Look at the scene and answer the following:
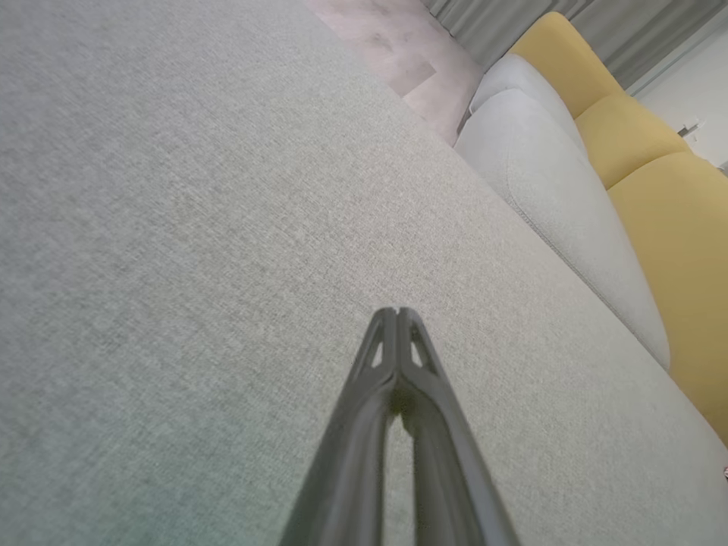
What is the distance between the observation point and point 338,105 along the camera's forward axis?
0.939 feet

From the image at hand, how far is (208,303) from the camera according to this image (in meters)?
0.147

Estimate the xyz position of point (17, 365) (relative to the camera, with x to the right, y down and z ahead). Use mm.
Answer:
(-100, 27, 109)

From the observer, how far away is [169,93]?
0.192 metres

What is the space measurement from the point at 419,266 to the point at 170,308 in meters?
0.140

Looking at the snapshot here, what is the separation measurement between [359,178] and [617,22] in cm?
366.2

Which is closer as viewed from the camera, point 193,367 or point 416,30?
point 193,367

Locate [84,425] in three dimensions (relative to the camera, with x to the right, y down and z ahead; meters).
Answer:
(-0.082, 0.045, 0.111)

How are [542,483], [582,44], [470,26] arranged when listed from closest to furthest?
[542,483]
[582,44]
[470,26]

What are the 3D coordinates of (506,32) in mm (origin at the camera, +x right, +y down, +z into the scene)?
(1171, -1974, 2998)

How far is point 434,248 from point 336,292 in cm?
9.5

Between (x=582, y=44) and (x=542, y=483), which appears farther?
(x=582, y=44)

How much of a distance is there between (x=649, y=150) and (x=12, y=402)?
74.78 inches

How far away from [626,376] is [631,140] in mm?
1702

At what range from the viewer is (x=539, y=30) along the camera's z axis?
226.7cm

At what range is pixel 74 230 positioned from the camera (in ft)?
0.442

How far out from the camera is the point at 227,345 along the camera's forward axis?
0.143 meters

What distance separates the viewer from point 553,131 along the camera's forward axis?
1082 millimetres

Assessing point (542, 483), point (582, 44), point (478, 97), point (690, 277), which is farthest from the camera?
point (582, 44)

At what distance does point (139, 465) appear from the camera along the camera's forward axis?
11.3 cm

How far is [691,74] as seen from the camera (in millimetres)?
2186

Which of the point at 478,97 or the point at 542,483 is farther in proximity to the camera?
the point at 478,97

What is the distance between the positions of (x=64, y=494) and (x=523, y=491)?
19.4 cm
